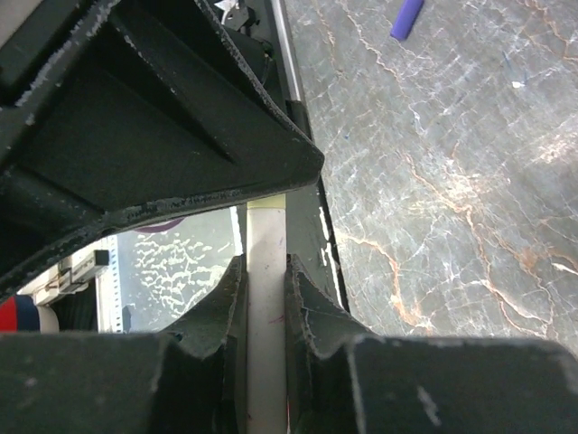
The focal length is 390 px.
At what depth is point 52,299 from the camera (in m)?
0.886

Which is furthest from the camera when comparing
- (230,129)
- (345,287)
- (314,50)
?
(314,50)

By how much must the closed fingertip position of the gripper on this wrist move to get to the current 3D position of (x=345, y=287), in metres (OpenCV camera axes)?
(0.055, 0.042, 0.177)

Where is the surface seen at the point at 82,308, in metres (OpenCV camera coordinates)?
(-0.463, 0.206, 0.851)

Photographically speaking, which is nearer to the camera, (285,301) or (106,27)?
(106,27)

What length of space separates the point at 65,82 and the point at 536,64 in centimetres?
25.7

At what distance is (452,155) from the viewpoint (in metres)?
0.268

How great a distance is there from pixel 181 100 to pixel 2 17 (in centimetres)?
3.8

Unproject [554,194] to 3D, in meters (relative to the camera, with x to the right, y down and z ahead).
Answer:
(0.150, -0.012, 0.225)

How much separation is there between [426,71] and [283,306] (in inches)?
9.18

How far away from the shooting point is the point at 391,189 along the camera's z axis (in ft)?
0.981

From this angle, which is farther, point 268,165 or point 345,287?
point 345,287

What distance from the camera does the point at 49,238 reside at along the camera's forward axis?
70 millimetres

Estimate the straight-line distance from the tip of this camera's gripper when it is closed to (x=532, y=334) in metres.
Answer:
0.175

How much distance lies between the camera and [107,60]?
85 millimetres

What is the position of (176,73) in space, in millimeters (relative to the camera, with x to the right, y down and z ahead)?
(-28, -36, 97)

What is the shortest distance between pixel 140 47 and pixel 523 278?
0.238 meters

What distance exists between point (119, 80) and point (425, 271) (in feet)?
0.791

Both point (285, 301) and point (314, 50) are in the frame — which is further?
point (314, 50)

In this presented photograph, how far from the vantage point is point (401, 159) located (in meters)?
0.295

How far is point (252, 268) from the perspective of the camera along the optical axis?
122 mm

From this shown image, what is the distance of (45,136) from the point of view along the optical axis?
74mm

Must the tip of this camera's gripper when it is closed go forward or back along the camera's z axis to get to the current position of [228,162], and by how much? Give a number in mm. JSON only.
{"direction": "back", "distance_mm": 42}

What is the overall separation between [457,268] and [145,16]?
23.8 cm

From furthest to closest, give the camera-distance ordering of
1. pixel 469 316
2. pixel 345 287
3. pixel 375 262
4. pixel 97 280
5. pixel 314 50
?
pixel 97 280 > pixel 314 50 > pixel 345 287 > pixel 375 262 > pixel 469 316

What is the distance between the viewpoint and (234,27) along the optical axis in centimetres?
44.1

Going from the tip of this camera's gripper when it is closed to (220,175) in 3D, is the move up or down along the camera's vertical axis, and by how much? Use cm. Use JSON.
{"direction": "up", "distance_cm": 2.8}
